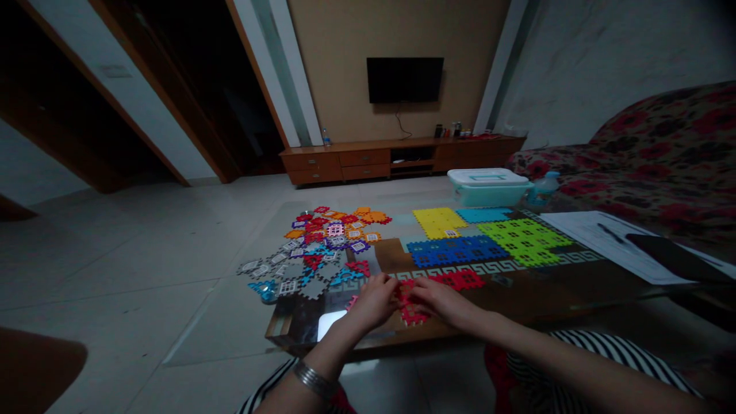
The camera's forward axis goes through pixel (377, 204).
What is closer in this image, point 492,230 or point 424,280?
point 424,280

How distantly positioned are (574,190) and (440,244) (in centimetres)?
98.3

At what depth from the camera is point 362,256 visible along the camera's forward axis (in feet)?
2.949

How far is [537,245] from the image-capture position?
0.498 metres

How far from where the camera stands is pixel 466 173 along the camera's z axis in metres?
0.748

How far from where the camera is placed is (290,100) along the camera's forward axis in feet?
5.332

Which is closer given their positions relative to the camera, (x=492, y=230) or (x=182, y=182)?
(x=492, y=230)

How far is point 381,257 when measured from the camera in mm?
882

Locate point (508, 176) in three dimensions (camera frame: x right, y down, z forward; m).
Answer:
(0.496, -0.139, 0.691)

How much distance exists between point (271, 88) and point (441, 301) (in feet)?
7.300

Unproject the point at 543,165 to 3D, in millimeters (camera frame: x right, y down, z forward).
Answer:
(1008, -306, 1105)

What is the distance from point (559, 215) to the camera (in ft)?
2.117

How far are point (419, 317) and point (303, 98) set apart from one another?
7.065 ft

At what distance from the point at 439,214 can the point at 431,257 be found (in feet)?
0.808

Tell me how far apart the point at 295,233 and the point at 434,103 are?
7.507 feet

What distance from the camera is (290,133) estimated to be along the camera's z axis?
1.838 metres

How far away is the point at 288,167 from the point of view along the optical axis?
1.741m

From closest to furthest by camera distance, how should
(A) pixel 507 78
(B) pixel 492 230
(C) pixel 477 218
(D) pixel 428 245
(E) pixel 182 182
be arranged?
1. (D) pixel 428 245
2. (B) pixel 492 230
3. (C) pixel 477 218
4. (A) pixel 507 78
5. (E) pixel 182 182

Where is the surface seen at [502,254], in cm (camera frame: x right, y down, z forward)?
(32.3, 17.4, 47.1)

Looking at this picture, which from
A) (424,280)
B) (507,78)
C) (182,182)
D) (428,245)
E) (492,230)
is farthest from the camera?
(182,182)

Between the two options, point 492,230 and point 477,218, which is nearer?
point 492,230

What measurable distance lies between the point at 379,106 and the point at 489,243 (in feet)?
6.625

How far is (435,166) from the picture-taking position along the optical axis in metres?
2.025
